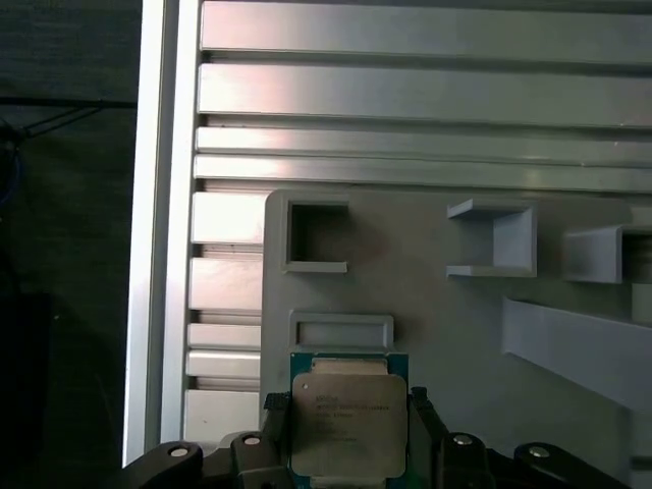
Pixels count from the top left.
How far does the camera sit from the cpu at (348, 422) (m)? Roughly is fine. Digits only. 0.15
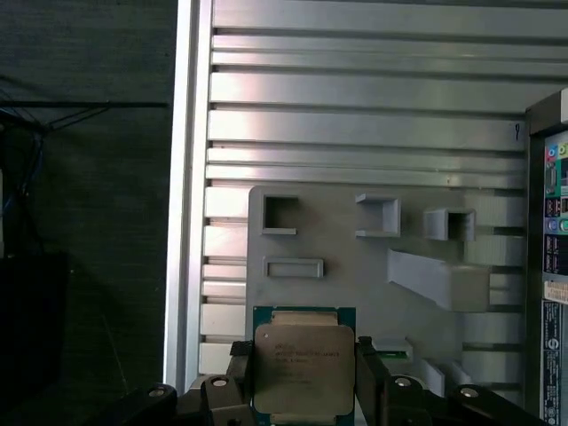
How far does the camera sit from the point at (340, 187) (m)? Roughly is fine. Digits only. 0.36
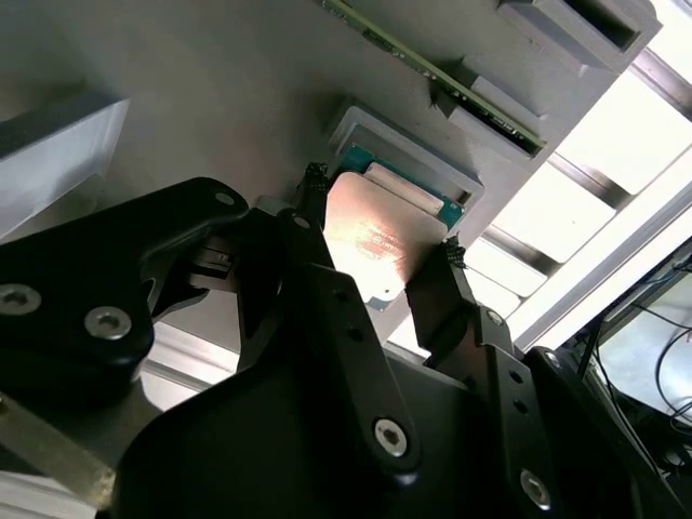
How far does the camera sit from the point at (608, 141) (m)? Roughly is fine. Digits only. 0.16
